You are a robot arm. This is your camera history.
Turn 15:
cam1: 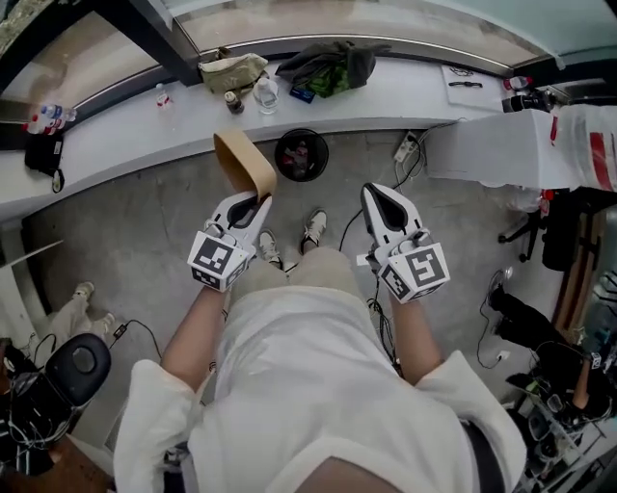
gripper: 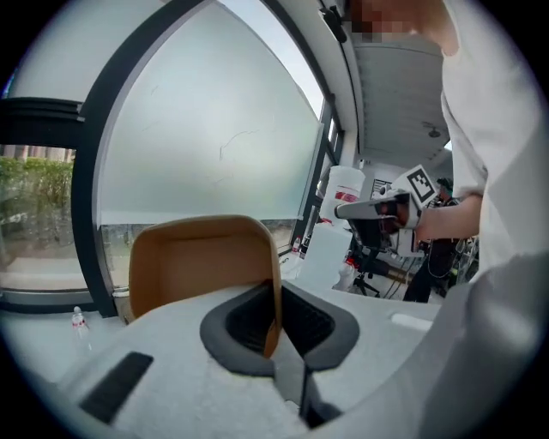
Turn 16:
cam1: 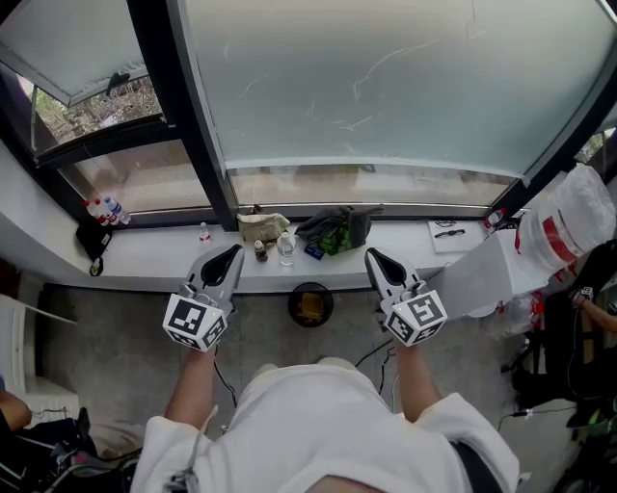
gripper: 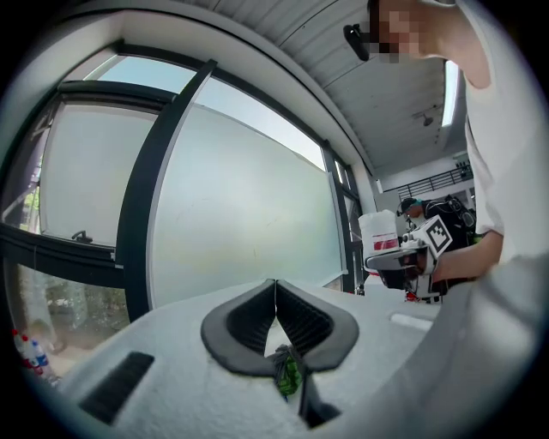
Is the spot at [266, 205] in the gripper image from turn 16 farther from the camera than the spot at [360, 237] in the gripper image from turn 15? Yes.
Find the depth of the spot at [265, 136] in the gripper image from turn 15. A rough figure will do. Roughly 32 inches.
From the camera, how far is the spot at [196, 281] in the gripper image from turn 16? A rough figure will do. Roughly 19 inches.
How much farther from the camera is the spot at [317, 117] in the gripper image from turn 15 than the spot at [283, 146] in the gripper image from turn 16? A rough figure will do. 10 inches.
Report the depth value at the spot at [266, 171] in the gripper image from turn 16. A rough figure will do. Roughly 35 inches.
